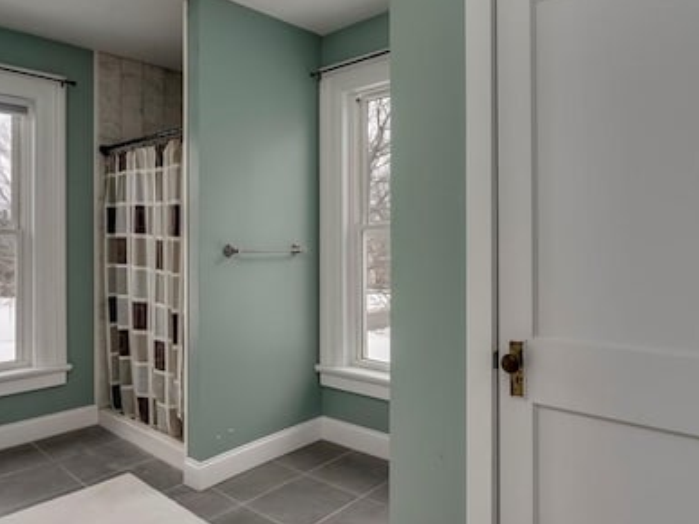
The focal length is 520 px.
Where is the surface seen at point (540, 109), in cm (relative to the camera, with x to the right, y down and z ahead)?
(53, -42, 141)

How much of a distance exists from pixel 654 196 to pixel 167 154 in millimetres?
2510

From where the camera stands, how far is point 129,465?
2932 millimetres

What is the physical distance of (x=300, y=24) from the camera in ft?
9.86

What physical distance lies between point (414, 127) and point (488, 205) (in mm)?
390

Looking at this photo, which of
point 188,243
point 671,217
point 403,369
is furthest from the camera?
point 188,243

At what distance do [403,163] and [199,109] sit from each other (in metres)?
1.33

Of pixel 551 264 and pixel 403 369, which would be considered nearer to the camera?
pixel 551 264

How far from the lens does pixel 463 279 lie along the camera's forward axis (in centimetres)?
160

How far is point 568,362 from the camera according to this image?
4.56 feet

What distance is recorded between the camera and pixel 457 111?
1.58 metres

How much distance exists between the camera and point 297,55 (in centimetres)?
304

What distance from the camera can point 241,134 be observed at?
9.11 ft

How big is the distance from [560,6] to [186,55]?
1932 mm

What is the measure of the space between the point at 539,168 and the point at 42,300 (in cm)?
311

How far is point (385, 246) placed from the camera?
9.88 feet

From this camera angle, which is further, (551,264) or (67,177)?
(67,177)

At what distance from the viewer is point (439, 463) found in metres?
1.70

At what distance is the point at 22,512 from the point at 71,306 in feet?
4.48

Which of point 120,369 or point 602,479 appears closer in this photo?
point 602,479

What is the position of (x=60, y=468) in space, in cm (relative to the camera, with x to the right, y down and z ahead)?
(-152, 108, 289)

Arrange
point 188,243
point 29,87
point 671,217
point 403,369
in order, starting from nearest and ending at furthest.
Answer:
point 671,217 < point 403,369 < point 188,243 < point 29,87

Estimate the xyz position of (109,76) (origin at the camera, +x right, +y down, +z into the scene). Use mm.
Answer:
(-1625, -1263, 3558)
